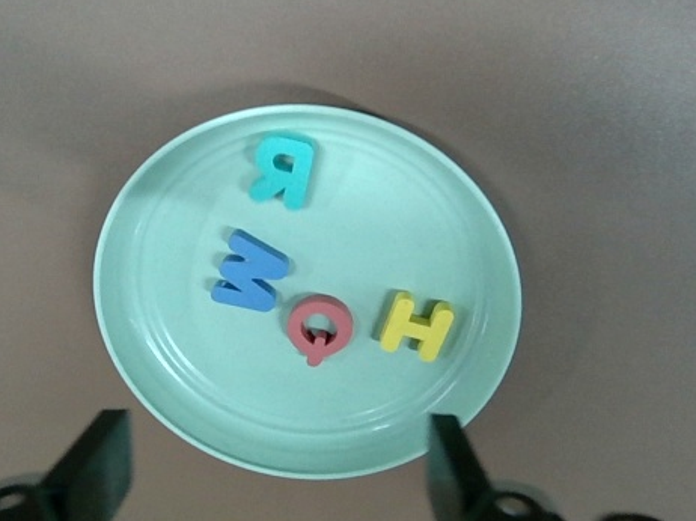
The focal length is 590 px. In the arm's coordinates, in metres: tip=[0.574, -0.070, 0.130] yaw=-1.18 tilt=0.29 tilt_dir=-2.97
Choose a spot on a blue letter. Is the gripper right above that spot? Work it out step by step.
Blue letter: pixel (259, 264)
Spot straight below the gripper: (312, 257)
Error right in the image ≈ -0.025 m
Error up in the image ≈ 0.000 m
Image right, in the arm's axes = (cos(yaw), sin(yaw)) = (cos(-1.18), sin(-1.18)) = (0.381, -0.925)
Image up, in the arm's axes = (-sin(yaw), cos(yaw)) = (0.925, 0.381)
Move = error right × image right + error up × image up = -0.025 × (0.381, -0.925) + 0.000 × (0.925, 0.381) = (-0.010, 0.023) m
Target = tip + move = (0.574, -0.070) + (-0.010, 0.023) = (0.564, -0.047) m
Distance to move = √((-0.010)² + 0.023²) = 0.025 m
Lined up (within 0.02 m)? 0.025 ≥ 0.02, so no
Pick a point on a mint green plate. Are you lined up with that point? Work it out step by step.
Mint green plate: pixel (393, 219)
Spot straight below the gripper: (312, 257)
Error right in the image ≈ 0.040 m
Error up in the image ≈ 0.020 m
Image right, in the arm's axes = (cos(yaw), sin(yaw)) = (cos(-1.18), sin(-1.18)) = (0.381, -0.925)
Image up, in the arm's axes = (-sin(yaw), cos(yaw)) = (0.925, 0.381)
Move = error right × image right + error up × image up = 0.040 × (0.381, -0.925) + 0.020 × (0.925, 0.381) = (0.034, -0.029) m
Target = tip + move = (0.574, -0.070) + (0.034, -0.029) = (0.608, -0.099) m
Distance to move = √(0.034² + (-0.029)²) = 0.045 m
Lined up (within 0.02 m)? 0.045 ≥ 0.02, so no
